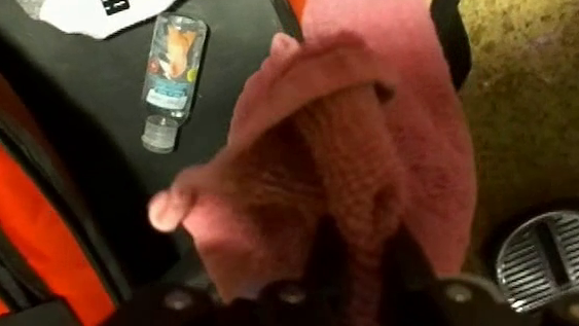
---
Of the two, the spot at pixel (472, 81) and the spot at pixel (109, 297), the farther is the spot at pixel (472, 81).
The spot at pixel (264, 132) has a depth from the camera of 161 mm.
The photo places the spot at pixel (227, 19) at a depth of 520 mm.
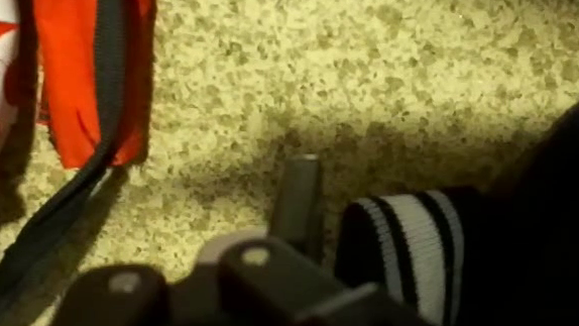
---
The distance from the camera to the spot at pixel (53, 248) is 268 mm.
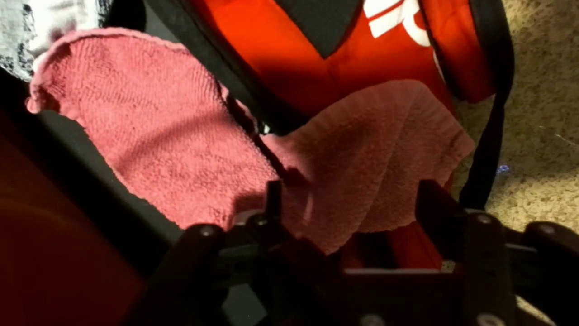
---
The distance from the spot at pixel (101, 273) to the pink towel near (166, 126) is 144 mm.
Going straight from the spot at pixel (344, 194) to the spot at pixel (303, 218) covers 26 mm.
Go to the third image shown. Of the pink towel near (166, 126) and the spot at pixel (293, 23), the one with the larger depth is the pink towel near (166, 126).
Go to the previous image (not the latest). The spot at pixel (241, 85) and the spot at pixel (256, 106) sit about 10 mm from each other.
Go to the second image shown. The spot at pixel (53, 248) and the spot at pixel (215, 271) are 165 mm apart.
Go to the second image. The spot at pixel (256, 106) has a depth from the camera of 290 mm.
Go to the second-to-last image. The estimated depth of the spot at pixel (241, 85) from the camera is 287 mm.
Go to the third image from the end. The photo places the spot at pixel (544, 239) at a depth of 569 mm.
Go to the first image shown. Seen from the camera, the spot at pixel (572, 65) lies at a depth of 574 mm.
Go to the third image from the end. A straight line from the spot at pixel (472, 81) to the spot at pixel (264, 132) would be 438 mm long.
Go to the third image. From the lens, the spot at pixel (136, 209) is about 300 mm away.
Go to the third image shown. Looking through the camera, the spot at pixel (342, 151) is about 165 mm away.
